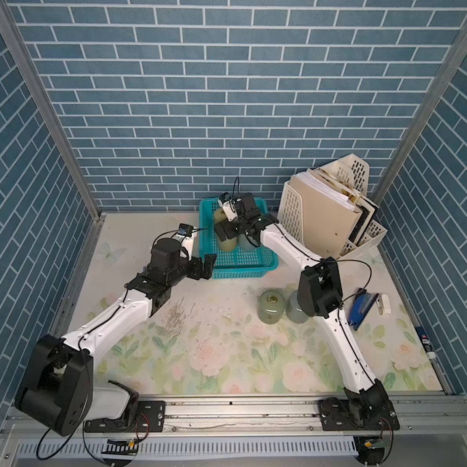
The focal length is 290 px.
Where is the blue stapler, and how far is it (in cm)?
(364, 300), 95.4 cm
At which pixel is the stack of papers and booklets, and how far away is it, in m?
(327, 186), 0.886 m
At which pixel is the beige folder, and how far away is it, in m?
(329, 223), 0.840 m
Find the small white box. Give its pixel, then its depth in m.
(385, 307), 0.935 m
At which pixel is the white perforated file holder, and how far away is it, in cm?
(353, 169), 108.2 cm
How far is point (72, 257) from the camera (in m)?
1.088
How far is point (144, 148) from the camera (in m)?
1.044
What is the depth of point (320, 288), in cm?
68.3
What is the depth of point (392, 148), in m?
1.052
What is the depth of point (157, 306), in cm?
62.4
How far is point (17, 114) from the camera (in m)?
0.797
